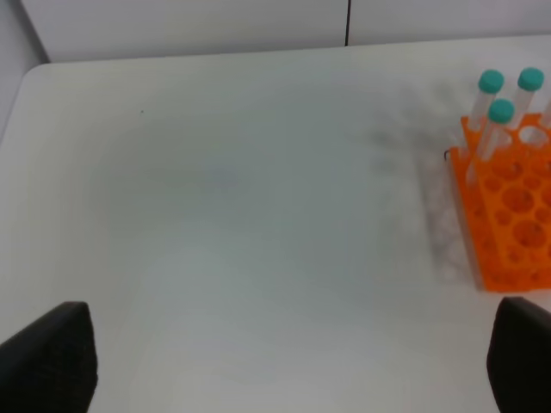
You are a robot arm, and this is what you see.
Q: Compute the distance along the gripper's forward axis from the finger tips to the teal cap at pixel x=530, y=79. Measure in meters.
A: That'd be 0.366 m.
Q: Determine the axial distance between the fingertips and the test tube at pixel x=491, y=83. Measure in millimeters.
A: The test tube at pixel x=491, y=83: 362 mm.
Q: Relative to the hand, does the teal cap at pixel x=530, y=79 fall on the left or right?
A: The teal cap at pixel x=530, y=79? right.
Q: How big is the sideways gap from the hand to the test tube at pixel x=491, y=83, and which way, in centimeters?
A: It comes to 18.3 cm to the right.
